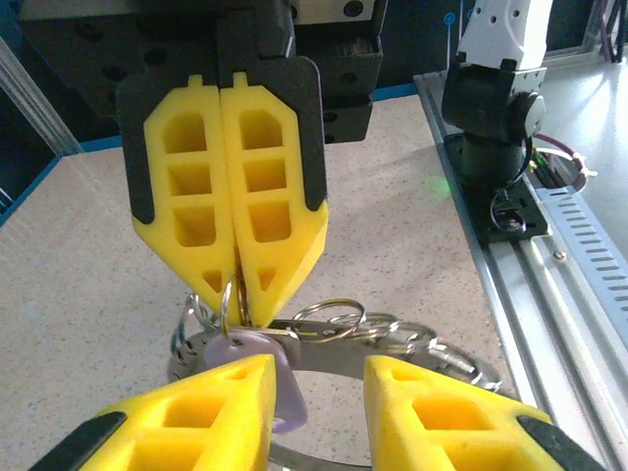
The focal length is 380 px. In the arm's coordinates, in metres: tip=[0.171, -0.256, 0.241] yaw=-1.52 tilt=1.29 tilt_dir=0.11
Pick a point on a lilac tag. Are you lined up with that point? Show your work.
Lilac tag: pixel (221, 352)
Spot straight below the gripper: below the picture
Gap right in the picture ≈ -0.026 m
Gap up in the picture ≈ 0.007 m
Picture right, in the arm's axes = (cos(yaw), sin(yaw)) = (cos(-1.52), sin(-1.52)) = (0.051, -0.999)
Picture up, in the arm's axes = (-sin(yaw), cos(yaw)) = (0.999, 0.051)
Move = gap right × picture right + gap up × picture up = -0.026 × (0.051, -0.999) + 0.007 × (0.999, 0.051) = (0.006, 0.026) m
Goal = tip + move = (0.171, -0.256) + (0.006, 0.026) = (0.177, -0.230) m
Distance to move = √(0.006² + 0.026²) = 0.027 m
Lined up (within 0.02 m)? 0.027 ≥ 0.02, so no
